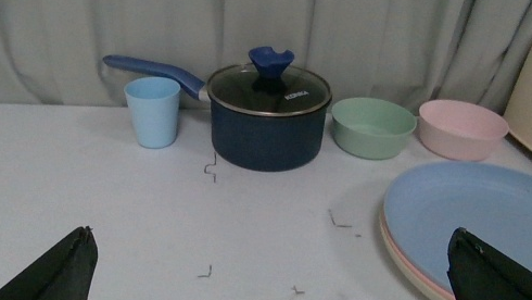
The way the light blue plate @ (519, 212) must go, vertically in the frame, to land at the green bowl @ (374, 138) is up.
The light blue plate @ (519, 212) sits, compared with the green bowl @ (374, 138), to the right in the photo.
